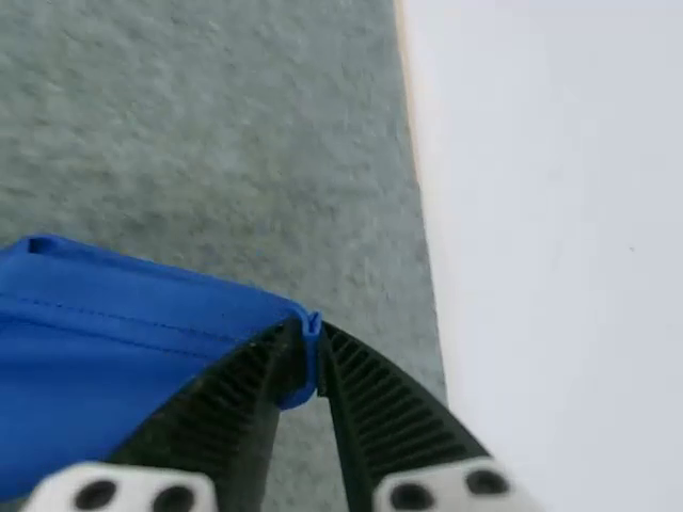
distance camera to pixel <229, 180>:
12.0 in
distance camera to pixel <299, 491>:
12.7 in
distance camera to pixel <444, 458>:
3.3 in
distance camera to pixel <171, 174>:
11.1 in
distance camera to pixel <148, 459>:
3.2 in
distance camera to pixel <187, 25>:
12.0 in
